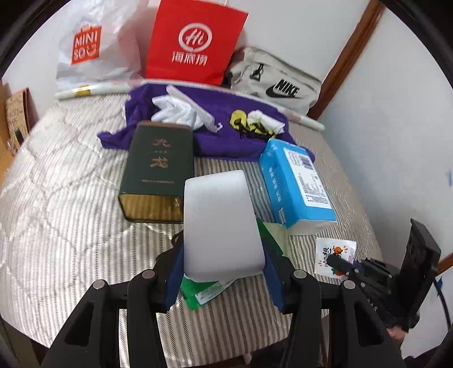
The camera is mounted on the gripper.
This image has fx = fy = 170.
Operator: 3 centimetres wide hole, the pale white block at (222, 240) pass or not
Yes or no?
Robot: No.
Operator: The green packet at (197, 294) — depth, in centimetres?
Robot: Approx. 16.7 centimetres.
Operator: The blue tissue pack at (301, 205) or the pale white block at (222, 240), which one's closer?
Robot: The pale white block.
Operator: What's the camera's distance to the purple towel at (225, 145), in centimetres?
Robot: Approx. 27.2 centimetres.
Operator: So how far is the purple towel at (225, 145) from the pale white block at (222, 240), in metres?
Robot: Approx. 0.202 metres.
